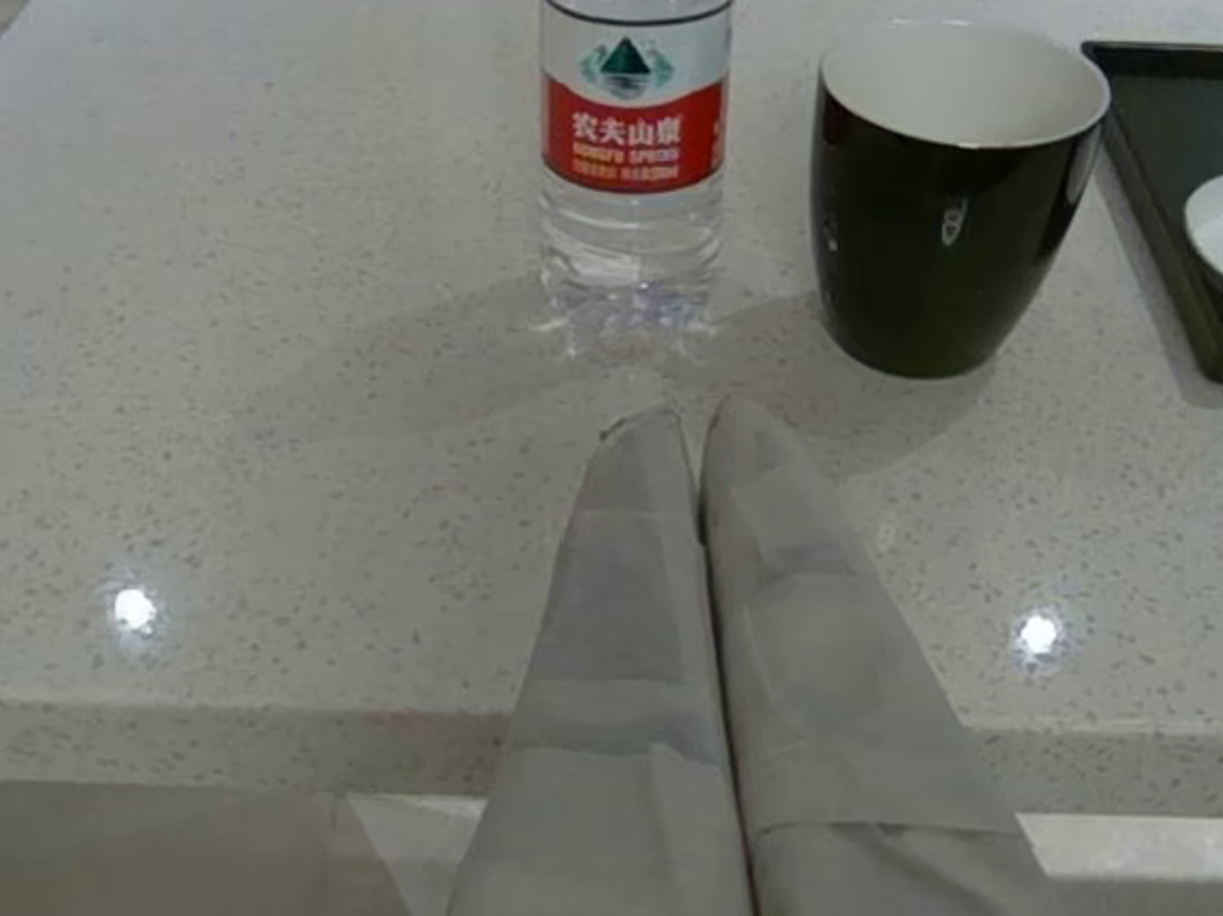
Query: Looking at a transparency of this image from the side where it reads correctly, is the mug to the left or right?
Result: Right.
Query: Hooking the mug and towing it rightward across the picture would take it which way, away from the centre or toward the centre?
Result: Away from the centre.
